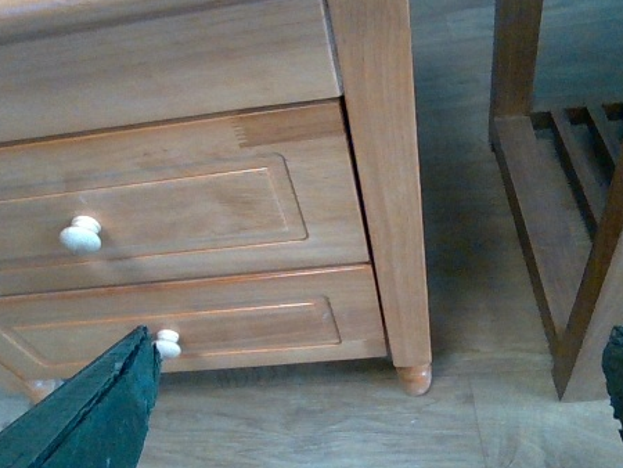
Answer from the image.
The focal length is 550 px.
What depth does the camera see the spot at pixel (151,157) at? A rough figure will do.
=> Approximately 32 centimeters
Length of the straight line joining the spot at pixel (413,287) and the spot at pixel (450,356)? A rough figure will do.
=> Approximately 23 centimeters
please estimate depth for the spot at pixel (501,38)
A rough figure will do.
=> Approximately 67 centimeters
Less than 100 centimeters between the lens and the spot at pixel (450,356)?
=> Yes
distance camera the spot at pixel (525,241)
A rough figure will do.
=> Approximately 65 centimeters
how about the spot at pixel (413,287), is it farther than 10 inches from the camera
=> Yes
